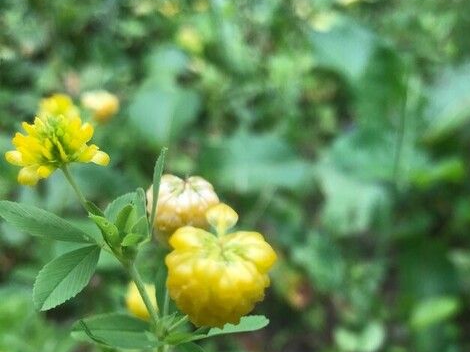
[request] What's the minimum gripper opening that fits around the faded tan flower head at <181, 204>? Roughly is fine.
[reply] 1 cm
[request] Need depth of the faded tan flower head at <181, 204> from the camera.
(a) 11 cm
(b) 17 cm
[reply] (b) 17 cm
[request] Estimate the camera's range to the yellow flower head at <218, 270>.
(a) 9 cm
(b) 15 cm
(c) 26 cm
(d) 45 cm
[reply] (b) 15 cm
